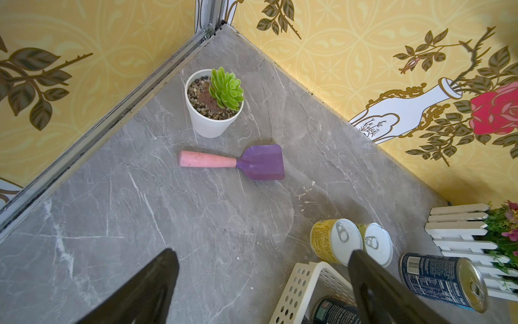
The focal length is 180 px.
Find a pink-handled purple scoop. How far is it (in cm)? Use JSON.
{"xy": [261, 164], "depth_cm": 36.7}
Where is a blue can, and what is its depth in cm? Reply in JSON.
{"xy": [446, 279], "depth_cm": 35.1}
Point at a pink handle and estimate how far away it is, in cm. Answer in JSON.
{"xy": [189, 159], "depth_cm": 29.9}
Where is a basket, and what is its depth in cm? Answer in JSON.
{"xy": [313, 280], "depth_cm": 26.3}
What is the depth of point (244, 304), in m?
0.292
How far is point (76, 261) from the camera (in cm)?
23.6
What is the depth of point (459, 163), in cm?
51.3
